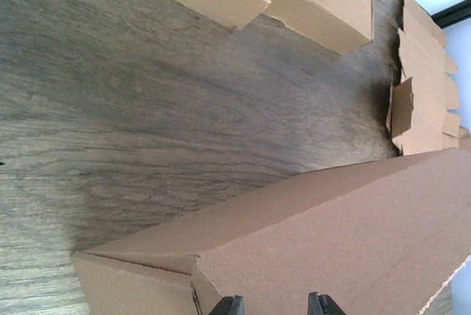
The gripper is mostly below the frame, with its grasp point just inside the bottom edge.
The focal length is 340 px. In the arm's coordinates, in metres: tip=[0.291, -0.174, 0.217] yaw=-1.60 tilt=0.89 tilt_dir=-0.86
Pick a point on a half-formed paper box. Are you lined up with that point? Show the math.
Half-formed paper box: pixel (376, 235)
Spot straight below the gripper: (261, 310)
Error right in the image: about 0.070 m
Error up in the image: about 0.021 m
Image right, in the arm's axes = (cos(yaw), sin(yaw)) = (cos(-1.60), sin(-1.60)) = (-0.029, -1.000)
Image up, in the arm's axes = (-sin(yaw), cos(yaw)) = (1.000, -0.029)
Move = error right * image right + error up * image up = 0.070 * (-0.029, -1.000) + 0.021 * (1.000, -0.029) = (0.019, -0.071) m
Target = tip + move = (0.291, -0.174) + (0.019, -0.071) = (0.310, -0.245) m
Distance to move = sqrt(0.019^2 + (-0.071)^2) = 0.073 m
Lined up (within 0.02 m)? 0.073 >= 0.02, so no
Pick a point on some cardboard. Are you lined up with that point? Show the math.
Cardboard: pixel (332, 13)
Spot straight below the gripper: (261, 310)
Error right in the image: about 0.235 m
Error up in the image: about 0.281 m
Image right, in the arm's axes = (cos(yaw), sin(yaw)) = (cos(-1.60), sin(-1.60)) = (-0.029, -1.000)
Image up, in the arm's axes = (-sin(yaw), cos(yaw)) = (1.000, -0.029)
Move = error right * image right + error up * image up = 0.235 * (-0.029, -1.000) + 0.281 * (1.000, -0.029) = (0.274, -0.243) m
Target = tip + move = (0.291, -0.174) + (0.274, -0.243) = (0.565, -0.417) m
Distance to move = sqrt(0.274^2 + (-0.243)^2) = 0.366 m
Lined up (within 0.02 m)? 0.366 >= 0.02, so no
